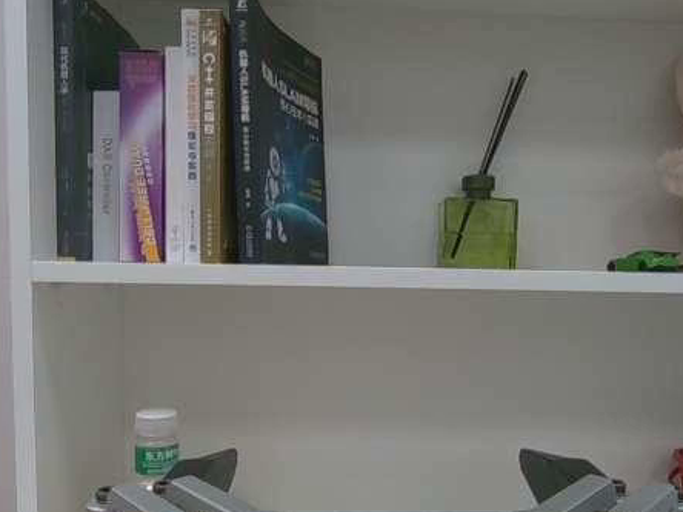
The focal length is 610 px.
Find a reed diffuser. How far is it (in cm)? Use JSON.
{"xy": [477, 236], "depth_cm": 73.6}
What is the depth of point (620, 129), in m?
0.767
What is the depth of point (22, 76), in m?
0.506
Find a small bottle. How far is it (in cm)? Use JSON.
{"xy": [156, 425], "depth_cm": 56.1}
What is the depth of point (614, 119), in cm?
76.6
